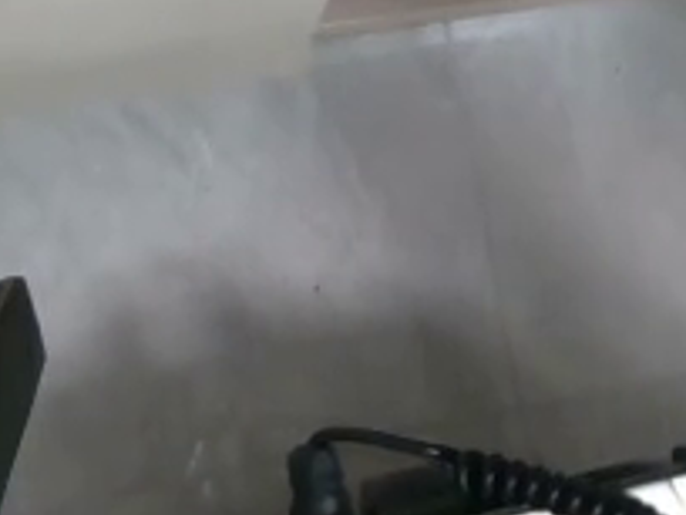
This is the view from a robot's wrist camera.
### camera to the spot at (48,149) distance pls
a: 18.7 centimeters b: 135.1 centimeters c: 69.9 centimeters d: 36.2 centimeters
c: 69.9 centimeters

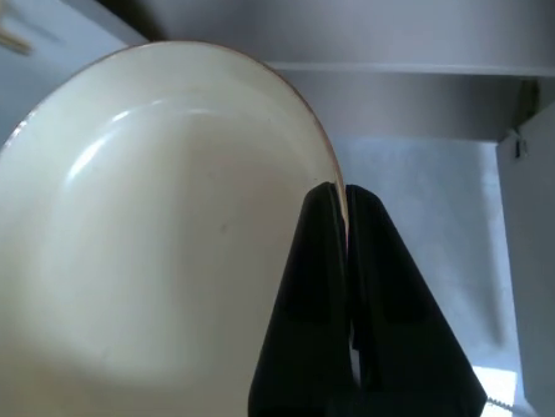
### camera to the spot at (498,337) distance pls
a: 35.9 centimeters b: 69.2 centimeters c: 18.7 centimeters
b: 69.2 centimeters

